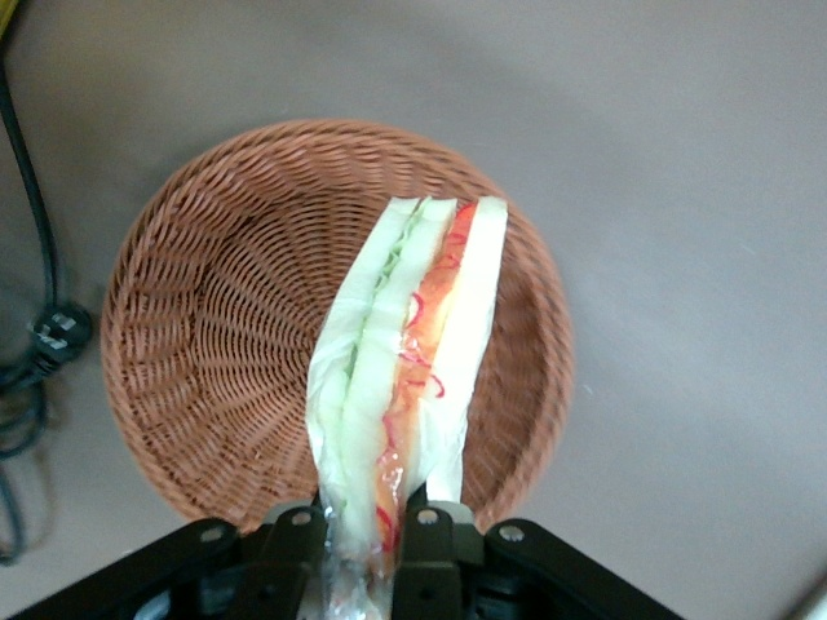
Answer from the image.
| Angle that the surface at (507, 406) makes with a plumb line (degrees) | 32° |
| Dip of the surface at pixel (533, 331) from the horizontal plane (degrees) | 63° |
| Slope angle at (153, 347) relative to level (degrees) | 62° |
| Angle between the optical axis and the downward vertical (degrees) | 10° |
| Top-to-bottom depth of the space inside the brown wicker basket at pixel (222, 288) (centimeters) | 4.7 centimeters |
